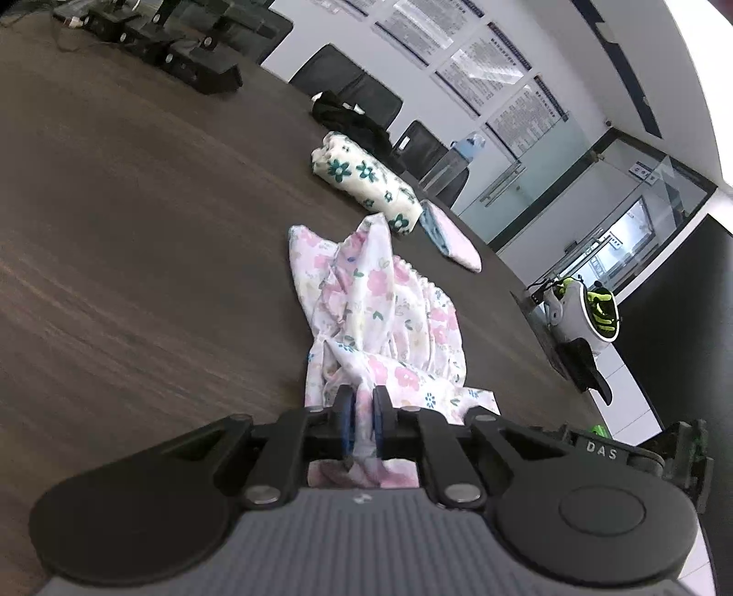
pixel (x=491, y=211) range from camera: 334 cm
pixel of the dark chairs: (x=348, y=85)
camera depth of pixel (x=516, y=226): 345 cm
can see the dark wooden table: Yes
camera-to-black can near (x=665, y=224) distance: Not in frame
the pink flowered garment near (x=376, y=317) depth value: 20 cm
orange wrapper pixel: Not visible
